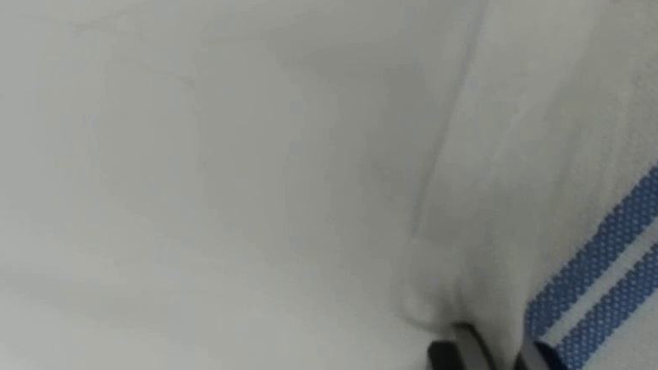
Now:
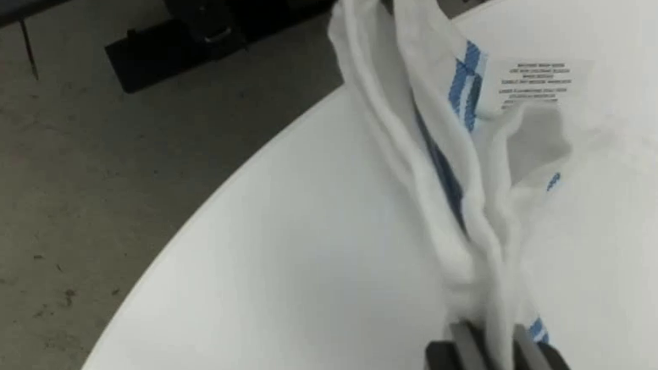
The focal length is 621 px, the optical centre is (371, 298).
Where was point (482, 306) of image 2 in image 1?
moved
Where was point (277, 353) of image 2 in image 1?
out of view
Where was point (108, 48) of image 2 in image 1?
out of view
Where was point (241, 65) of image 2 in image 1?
out of view
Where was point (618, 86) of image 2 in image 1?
out of view
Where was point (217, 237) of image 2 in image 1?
out of view
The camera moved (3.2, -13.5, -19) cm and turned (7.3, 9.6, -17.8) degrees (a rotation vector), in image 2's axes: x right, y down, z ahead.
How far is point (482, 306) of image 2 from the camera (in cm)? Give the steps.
Same point in image 1: it moved, so can't triangulate
Depth by eye ≈ 17.0 cm
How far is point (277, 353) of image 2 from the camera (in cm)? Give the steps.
Same point in image 1: out of view, so can't triangulate
Depth by eye ≈ 32.6 cm
